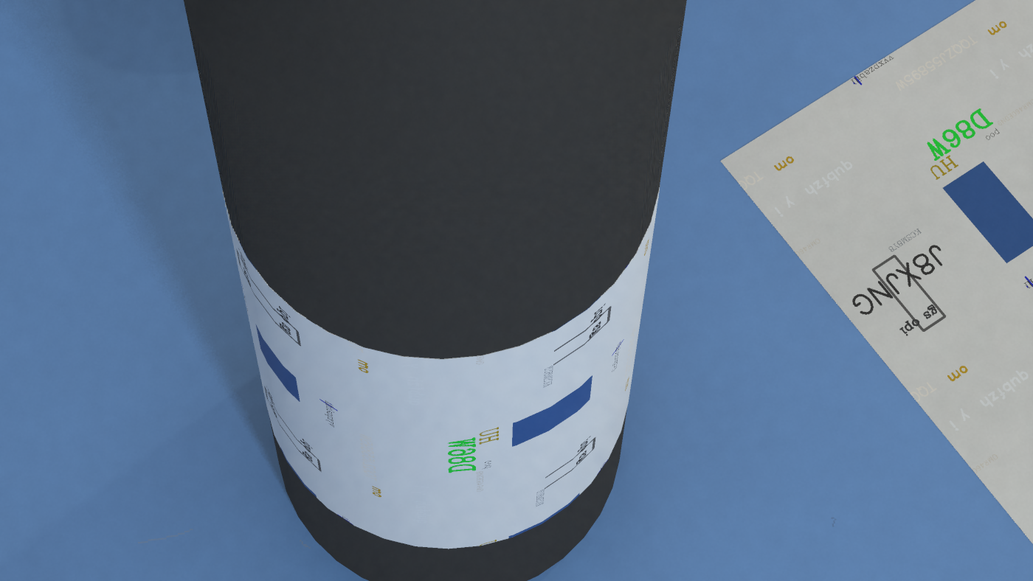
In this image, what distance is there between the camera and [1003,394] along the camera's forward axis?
654mm

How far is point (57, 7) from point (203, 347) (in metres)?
0.11

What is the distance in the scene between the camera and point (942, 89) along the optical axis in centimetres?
69.0

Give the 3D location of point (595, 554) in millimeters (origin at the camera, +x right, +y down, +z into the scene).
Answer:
(20, 66, 635)

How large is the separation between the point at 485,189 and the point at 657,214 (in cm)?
25.4

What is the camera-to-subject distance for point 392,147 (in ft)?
1.36

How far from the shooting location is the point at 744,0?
0.70m

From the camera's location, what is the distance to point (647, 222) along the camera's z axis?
49.6 cm

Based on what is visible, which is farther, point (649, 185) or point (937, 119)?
point (937, 119)

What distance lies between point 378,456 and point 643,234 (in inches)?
3.34

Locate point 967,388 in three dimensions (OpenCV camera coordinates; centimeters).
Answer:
(11.7, 2.5, 65.4)

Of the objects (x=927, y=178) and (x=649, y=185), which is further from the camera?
(x=927, y=178)

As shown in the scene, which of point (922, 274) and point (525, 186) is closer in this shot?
point (525, 186)

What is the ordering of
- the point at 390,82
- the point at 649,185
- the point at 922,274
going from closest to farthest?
the point at 390,82, the point at 649,185, the point at 922,274

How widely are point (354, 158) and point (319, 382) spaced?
0.364 ft

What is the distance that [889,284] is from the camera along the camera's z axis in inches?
26.22

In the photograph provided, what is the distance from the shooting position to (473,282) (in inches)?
17.99

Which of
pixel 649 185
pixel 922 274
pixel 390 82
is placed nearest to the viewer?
pixel 390 82

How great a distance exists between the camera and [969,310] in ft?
2.18

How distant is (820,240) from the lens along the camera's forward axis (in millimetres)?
671

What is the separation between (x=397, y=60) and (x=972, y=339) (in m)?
0.29

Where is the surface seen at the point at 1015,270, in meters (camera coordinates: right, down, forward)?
(0.132, -0.005, 0.668)

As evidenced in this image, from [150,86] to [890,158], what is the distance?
20.1 centimetres
